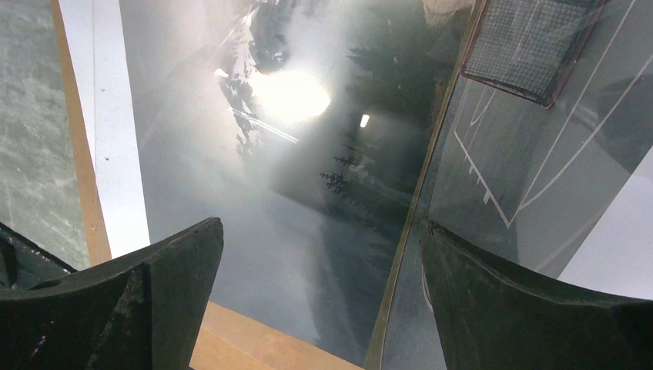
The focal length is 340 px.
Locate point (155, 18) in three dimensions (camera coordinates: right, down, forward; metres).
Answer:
(-0.082, -0.076, 0.153)

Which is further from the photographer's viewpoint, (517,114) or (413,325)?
(413,325)

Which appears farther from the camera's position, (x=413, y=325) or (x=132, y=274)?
(x=413, y=325)

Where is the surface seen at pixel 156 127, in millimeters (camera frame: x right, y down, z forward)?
(-96, -31, 181)

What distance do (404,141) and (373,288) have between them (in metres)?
0.09

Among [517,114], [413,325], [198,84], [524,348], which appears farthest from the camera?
[413,325]

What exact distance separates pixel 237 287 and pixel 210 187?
0.07 metres

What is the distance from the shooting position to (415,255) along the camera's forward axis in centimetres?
16.2

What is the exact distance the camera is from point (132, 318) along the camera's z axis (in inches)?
3.24

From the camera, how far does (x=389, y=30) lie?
0.403ft

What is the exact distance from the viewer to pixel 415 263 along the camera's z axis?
6.46 inches

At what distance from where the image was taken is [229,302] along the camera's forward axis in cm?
22.8

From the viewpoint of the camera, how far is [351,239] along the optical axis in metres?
0.17

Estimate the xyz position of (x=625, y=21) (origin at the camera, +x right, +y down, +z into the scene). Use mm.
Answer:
(89, -49, 101)

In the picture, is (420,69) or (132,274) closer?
(132,274)

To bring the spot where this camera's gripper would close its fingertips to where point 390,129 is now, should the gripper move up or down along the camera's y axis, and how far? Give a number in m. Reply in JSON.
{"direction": "up", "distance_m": 0.041}

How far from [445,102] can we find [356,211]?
0.214ft

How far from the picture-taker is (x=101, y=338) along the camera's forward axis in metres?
0.07

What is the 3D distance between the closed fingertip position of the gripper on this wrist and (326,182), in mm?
23

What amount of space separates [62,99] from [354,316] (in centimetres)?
22.0

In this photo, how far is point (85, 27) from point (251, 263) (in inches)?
6.01

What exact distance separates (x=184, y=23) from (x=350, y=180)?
103 mm

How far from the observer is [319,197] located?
0.17 m

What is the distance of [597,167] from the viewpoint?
0.393 ft

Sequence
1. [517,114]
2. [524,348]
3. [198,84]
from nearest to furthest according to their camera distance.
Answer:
[524,348] → [517,114] → [198,84]

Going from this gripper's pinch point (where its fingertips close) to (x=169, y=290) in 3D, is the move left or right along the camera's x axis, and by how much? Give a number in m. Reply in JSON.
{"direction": "left", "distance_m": 0.044}

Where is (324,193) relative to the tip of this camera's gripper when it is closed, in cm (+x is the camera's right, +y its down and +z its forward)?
(0.2, -1.4, 1.5)
